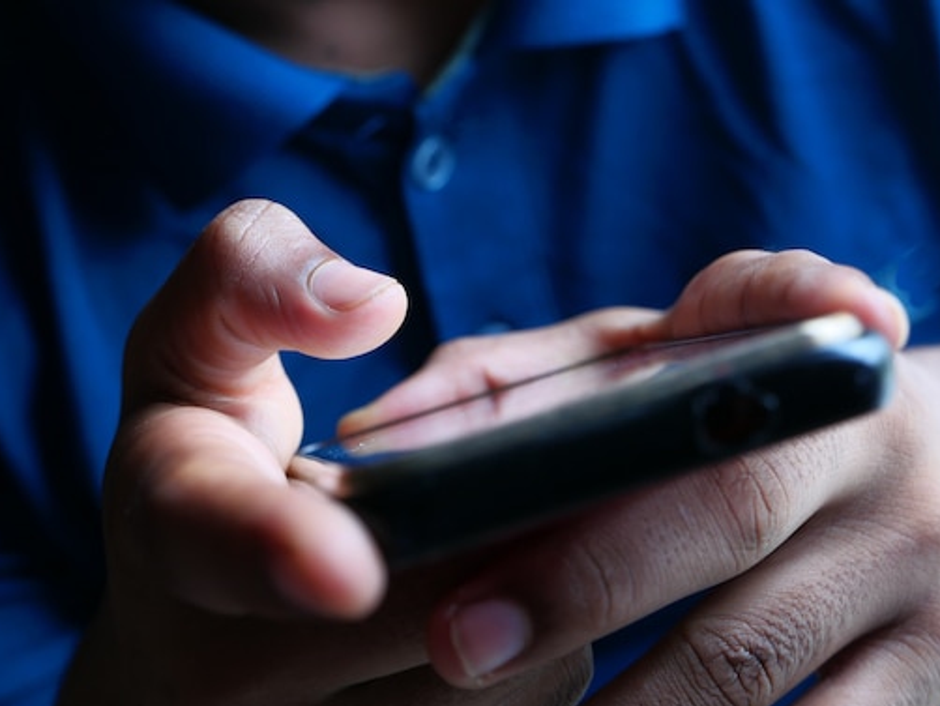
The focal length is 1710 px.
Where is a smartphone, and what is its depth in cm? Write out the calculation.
Pixel: (594, 433)
Endpoints: (291, 472), (892, 349)
Span in pixels = √((892 - 291)² + (472 - 349)²) = 613 px
Actual span ≈ 9.8 cm
Distance = focal length × actual span / span in pixels = 1710 × 9.8 / 613 = 27.3 cm
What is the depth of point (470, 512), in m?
0.27
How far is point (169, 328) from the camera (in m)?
0.36
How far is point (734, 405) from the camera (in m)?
0.27
